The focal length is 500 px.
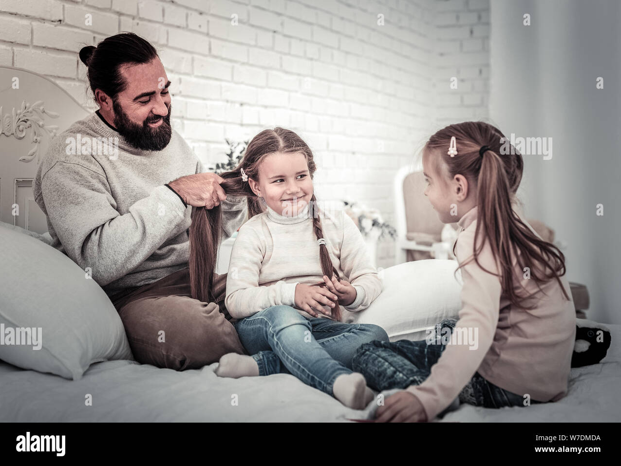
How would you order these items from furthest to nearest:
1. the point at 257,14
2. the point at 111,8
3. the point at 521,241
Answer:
the point at 257,14
the point at 111,8
the point at 521,241

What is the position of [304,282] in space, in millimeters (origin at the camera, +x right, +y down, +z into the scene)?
(-13, 105, 1061)

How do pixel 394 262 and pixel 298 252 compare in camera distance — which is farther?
pixel 394 262

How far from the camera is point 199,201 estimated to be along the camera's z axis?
1.10 meters

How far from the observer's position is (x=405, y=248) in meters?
2.50

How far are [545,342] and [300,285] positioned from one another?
17.7 inches

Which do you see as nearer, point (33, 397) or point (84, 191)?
point (33, 397)

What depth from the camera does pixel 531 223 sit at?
195 centimetres

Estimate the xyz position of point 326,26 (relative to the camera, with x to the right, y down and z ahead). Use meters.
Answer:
(0.08, -1.00, 2.44)

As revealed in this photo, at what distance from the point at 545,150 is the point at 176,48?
1604 mm

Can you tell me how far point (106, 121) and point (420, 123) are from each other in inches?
85.2

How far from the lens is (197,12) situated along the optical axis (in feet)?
6.40

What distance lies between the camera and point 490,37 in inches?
114

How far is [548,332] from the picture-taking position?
842mm

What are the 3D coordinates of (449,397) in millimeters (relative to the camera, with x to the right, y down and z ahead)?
(209, 246, 756)

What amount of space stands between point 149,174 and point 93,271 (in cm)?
26

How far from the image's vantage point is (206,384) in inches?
34.8

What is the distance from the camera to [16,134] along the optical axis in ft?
4.46

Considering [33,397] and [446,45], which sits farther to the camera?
[446,45]

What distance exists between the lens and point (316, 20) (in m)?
2.41

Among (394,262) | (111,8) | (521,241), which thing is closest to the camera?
(521,241)

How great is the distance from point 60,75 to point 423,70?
2.09 m

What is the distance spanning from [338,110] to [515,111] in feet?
2.80
